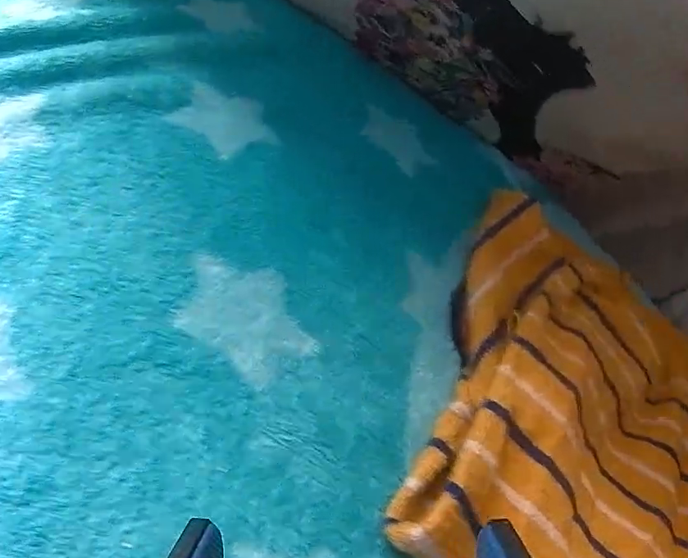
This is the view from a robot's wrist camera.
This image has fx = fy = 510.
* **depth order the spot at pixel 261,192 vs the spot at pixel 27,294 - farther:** The spot at pixel 261,192
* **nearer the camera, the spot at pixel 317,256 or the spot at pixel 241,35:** The spot at pixel 317,256
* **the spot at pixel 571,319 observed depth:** 10.1 in
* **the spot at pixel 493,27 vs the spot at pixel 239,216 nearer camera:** The spot at pixel 239,216
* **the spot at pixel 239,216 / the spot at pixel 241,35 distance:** 6.0 in
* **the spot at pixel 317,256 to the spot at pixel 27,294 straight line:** 5.0 in
